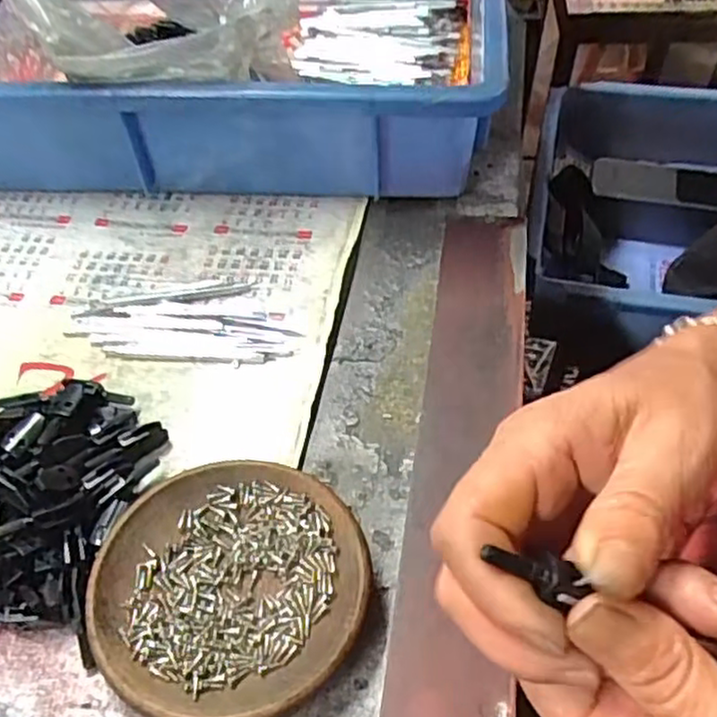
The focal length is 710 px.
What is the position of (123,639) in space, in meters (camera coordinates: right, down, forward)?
(-0.095, 0.113, 0.273)

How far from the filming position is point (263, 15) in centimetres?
41.8

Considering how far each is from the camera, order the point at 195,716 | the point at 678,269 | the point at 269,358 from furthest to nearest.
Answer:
the point at 678,269 > the point at 269,358 > the point at 195,716

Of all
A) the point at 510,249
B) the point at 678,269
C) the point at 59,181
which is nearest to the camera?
the point at 510,249

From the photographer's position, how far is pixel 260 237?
45.0 cm

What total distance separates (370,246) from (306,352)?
0.296 ft

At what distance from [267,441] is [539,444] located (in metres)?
0.170

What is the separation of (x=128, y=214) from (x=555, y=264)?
1.258 feet

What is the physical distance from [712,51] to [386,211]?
790mm

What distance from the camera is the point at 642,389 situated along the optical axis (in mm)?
225

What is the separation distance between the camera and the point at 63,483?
1.024ft

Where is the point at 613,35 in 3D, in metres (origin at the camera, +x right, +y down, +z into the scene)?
(0.347, -0.438, 1.052)

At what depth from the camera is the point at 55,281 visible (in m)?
0.431

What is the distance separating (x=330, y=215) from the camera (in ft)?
1.502

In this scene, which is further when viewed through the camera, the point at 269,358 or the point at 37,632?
the point at 269,358

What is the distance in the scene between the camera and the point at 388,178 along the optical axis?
446mm

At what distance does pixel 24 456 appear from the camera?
32.6 cm

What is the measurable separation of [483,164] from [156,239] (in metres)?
0.217

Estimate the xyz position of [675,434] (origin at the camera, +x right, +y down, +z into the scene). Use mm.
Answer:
(91, 22, 209)

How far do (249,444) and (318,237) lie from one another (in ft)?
0.500

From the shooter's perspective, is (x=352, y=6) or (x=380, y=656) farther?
(x=352, y=6)

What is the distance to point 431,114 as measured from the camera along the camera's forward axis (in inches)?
15.86

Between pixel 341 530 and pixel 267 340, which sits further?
pixel 267 340
